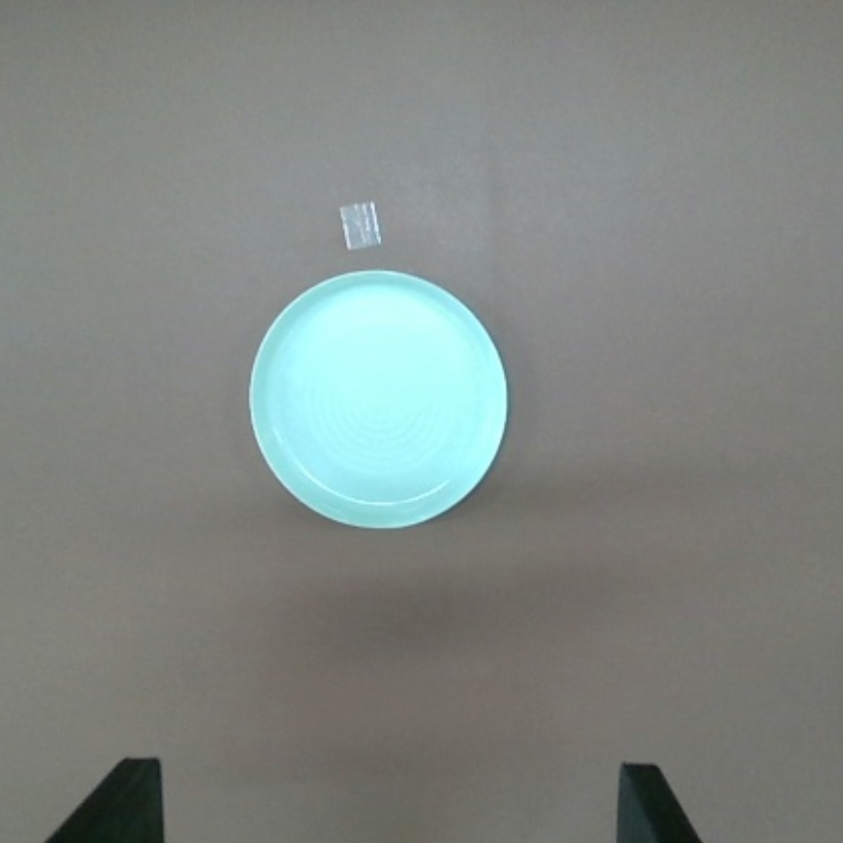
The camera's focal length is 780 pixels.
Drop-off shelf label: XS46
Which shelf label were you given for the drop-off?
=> The drop-off shelf label is XS46.
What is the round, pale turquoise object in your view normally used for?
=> Serving food
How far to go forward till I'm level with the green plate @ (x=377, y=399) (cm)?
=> 41.6 cm.
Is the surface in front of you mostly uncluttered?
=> Yes, mostly empty
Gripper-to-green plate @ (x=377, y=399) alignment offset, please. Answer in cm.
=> Left: 3.7 cm, then up: 9.1 cm.
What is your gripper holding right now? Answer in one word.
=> Nothing
